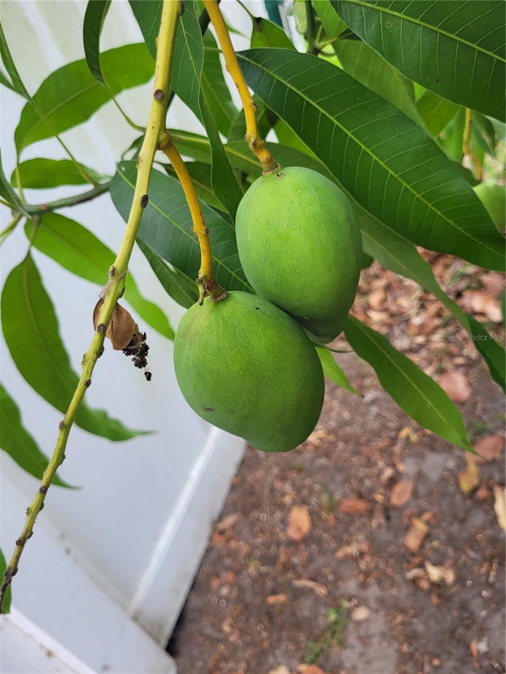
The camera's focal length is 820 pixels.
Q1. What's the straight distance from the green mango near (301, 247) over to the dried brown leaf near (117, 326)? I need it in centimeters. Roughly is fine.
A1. Around 11 centimeters

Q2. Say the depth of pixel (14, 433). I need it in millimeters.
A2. Around 666 millimeters

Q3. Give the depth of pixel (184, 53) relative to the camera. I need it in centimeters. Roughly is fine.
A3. Around 50 centimeters

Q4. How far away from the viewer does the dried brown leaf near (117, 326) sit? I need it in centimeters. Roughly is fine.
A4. Around 44 centimeters

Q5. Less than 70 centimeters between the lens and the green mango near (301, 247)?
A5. Yes

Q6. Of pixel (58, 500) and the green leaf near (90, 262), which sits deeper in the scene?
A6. Pixel (58, 500)

